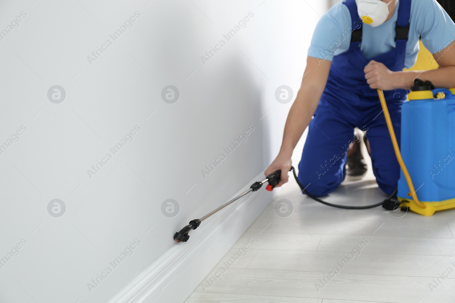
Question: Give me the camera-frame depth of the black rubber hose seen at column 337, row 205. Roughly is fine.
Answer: From the viewpoint of this photo, the black rubber hose seen at column 337, row 205 is 2.0 meters away.

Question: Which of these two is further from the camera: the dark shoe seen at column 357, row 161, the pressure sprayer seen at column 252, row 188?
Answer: Comparing the dark shoe seen at column 357, row 161 with the pressure sprayer seen at column 252, row 188, the object at greater depth is the dark shoe.

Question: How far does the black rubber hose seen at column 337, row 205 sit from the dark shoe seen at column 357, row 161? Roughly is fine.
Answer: Measured point to point, the dark shoe seen at column 357, row 161 and the black rubber hose seen at column 337, row 205 are 0.5 meters apart.

